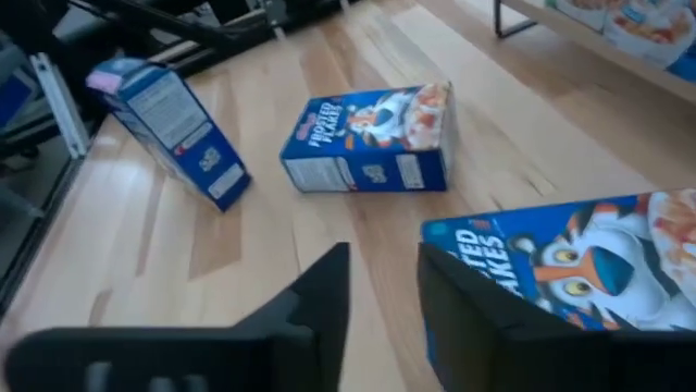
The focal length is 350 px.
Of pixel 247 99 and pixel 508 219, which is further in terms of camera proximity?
pixel 247 99

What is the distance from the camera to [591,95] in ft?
0.865

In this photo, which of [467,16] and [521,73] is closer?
[521,73]

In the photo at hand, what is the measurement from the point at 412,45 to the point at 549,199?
259mm

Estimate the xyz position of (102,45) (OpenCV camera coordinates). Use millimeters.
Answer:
(-409, -246, 567)

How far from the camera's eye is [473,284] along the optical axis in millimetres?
76

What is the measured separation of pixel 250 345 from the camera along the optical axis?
3.4 cm

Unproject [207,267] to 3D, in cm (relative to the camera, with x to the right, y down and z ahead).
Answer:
(-11.3, 5.5, 27.0)

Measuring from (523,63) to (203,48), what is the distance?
0.469 meters

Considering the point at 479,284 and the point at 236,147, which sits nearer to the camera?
the point at 479,284

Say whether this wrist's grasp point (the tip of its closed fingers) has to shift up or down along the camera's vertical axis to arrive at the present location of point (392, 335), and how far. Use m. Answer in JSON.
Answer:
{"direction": "down", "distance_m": 0.058}

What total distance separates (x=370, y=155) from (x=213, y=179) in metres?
0.138

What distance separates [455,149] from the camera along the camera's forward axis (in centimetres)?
26.7

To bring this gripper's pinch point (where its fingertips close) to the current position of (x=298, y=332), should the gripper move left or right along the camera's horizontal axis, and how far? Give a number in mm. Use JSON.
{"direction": "left", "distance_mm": 19}

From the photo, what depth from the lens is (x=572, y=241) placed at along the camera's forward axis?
15.0 cm

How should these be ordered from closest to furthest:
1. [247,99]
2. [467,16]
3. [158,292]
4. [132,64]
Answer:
[132,64]
[158,292]
[467,16]
[247,99]

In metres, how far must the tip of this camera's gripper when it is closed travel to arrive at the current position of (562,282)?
0.082

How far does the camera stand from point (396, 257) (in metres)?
0.225

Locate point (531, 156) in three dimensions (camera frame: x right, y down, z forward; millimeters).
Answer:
(125, -28, 245)

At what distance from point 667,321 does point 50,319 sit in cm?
39.7

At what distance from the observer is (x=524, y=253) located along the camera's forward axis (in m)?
0.154

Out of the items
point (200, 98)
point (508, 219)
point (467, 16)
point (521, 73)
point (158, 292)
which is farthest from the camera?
point (200, 98)

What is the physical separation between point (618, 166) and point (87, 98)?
0.672 m

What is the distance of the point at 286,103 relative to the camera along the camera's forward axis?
0.402 metres

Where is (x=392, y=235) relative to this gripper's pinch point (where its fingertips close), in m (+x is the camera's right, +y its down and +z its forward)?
(0.016, 0.008, 0.128)

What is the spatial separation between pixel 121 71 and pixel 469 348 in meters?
0.274

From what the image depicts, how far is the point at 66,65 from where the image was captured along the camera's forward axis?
0.505 m
